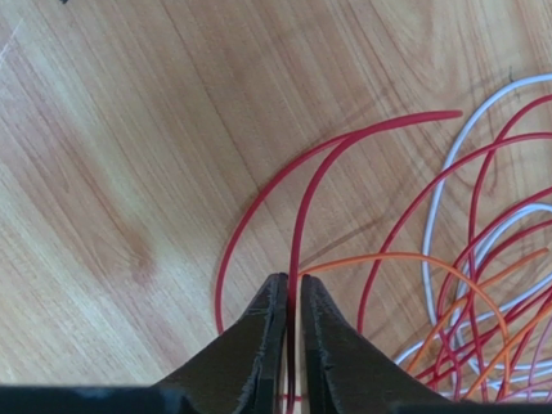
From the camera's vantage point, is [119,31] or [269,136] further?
[269,136]

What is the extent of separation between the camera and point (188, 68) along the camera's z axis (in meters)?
0.15

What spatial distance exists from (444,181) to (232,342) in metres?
0.12

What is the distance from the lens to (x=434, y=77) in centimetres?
17.8

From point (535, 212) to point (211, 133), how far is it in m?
0.13

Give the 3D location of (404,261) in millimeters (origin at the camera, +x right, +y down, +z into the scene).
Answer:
(46, 19, 195)

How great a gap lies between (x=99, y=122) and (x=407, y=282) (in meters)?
0.12

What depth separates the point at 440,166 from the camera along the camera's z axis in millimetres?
188

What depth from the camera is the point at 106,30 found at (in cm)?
14.7

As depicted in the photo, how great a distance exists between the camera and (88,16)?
14.5cm

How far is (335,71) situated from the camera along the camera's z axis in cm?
16.8

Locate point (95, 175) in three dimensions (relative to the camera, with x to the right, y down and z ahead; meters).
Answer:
(-0.050, -0.009, 0.156)

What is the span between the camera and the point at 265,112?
16.5 centimetres

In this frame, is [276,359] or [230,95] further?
[230,95]

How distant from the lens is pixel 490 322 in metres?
0.21

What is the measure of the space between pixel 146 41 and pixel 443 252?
0.12m

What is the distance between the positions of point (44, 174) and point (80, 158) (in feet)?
0.03

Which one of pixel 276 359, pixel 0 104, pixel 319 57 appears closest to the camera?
pixel 276 359

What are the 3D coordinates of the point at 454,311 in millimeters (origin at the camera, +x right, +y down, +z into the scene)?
(68, 40, 206)

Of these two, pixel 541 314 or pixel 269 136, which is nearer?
pixel 269 136

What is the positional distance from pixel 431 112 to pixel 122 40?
0.321 ft

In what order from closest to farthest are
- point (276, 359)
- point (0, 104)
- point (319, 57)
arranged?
point (276, 359) < point (0, 104) < point (319, 57)

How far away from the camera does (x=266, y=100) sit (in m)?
0.16
